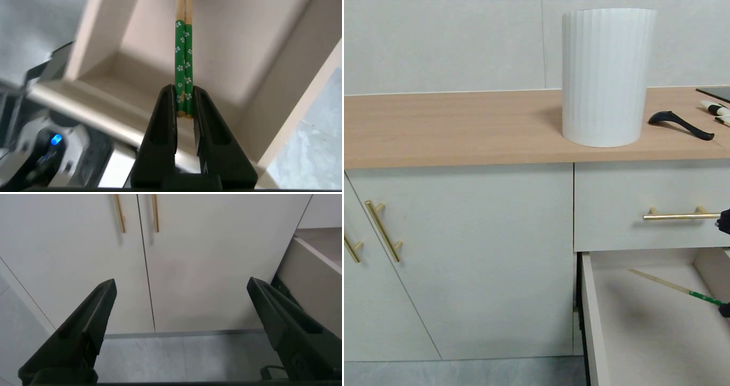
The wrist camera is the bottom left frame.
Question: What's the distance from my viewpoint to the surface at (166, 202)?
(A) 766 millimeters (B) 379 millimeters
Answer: B

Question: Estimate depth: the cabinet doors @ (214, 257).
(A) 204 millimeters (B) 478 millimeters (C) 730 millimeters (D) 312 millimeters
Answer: B

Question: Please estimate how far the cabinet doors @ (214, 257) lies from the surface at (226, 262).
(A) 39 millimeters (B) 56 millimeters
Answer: A

